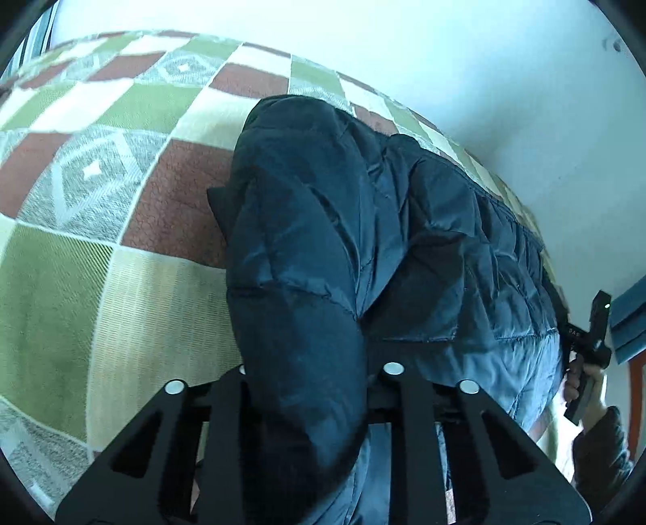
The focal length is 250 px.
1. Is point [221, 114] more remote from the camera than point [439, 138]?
no
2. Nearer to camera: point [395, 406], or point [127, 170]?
point [395, 406]
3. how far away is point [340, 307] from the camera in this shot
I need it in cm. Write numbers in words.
nine centimetres
